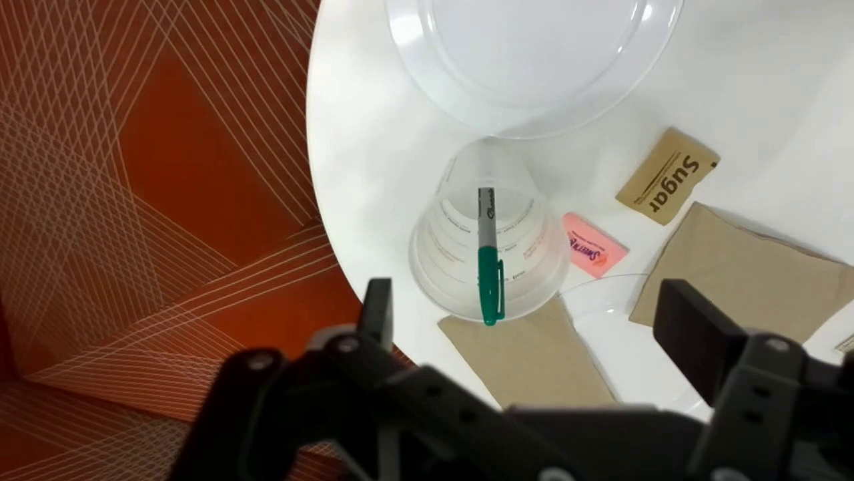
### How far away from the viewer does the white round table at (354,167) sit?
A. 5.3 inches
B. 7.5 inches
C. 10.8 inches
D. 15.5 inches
D. 15.5 inches

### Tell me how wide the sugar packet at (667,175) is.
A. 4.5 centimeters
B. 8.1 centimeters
A. 4.5 centimeters

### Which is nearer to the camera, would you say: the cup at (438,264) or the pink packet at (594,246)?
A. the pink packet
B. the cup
B. the cup

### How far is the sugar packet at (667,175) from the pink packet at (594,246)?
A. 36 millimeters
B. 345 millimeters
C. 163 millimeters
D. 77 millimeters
D. 77 millimeters

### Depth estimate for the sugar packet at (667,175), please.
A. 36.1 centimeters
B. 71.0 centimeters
A. 36.1 centimeters

